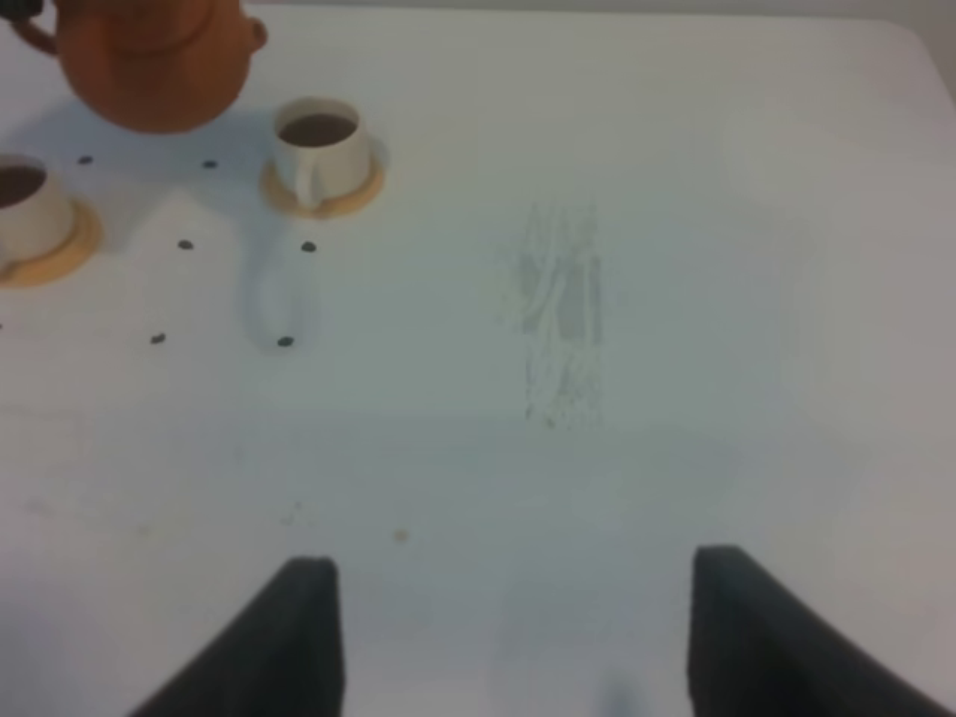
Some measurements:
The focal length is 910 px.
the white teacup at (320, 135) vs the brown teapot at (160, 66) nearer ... The brown teapot.
